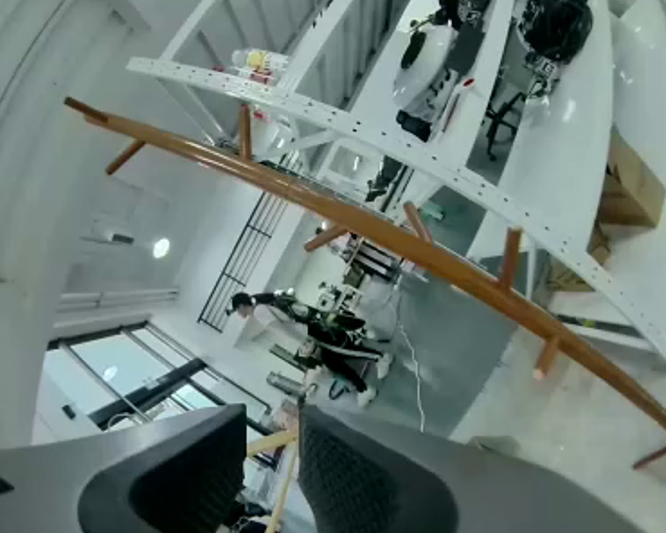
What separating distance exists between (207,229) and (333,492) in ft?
21.807

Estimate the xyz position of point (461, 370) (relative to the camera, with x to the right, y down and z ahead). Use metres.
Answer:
(0.728, 0.563, 1.444)

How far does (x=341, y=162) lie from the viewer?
6.205 m

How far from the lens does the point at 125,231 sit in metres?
3.850

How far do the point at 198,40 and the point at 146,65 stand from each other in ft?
0.680

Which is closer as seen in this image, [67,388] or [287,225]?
[67,388]

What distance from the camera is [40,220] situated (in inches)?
41.82

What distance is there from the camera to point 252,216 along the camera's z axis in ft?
19.664

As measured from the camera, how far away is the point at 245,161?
356 mm

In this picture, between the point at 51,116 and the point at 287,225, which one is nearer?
the point at 51,116

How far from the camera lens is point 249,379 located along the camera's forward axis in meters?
5.316

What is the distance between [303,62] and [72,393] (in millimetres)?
4723

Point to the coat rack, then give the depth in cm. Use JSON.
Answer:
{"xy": [420, 251], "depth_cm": 34.2}

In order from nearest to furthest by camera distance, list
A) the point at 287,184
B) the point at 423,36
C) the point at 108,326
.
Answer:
the point at 287,184, the point at 423,36, the point at 108,326

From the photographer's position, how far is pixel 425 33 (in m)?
0.882

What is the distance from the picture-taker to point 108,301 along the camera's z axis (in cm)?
409.4

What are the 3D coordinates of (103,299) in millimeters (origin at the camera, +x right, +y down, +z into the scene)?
(-4237, 637, 3933)

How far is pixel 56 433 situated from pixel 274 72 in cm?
406.0
